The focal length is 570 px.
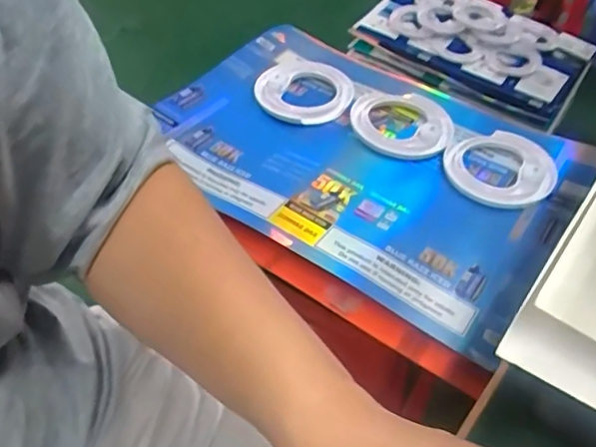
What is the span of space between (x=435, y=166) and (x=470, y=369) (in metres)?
0.275

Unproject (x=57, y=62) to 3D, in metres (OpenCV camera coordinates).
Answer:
(-0.106, -0.071, 0.255)

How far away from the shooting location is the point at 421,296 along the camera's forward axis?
0.573 metres

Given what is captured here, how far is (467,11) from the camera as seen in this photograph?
1458mm

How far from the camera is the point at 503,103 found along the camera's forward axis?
53.01 inches

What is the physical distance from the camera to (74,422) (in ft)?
1.368

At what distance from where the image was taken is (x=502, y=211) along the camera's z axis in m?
0.666

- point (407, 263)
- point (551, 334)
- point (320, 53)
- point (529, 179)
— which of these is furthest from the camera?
point (320, 53)

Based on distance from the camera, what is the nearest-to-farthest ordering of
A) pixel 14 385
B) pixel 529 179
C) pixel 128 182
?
pixel 128 182, pixel 14 385, pixel 529 179

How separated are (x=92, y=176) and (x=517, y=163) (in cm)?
55.9

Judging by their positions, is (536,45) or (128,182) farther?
(536,45)

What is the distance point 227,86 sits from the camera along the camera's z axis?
0.808 metres

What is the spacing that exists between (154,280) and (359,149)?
0.452 meters

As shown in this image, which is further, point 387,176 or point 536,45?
point 536,45

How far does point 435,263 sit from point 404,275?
38mm

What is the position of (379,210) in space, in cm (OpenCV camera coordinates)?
(9.4, -1.5, 65.2)

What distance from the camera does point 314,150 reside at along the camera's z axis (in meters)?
0.733

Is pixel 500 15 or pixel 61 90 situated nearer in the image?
pixel 61 90

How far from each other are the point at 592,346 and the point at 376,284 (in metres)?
0.360

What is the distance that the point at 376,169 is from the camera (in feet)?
2.358

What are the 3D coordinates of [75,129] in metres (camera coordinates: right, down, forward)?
(-0.108, -0.046, 0.282)

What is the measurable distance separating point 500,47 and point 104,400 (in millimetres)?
1275

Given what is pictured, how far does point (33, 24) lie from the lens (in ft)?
0.785
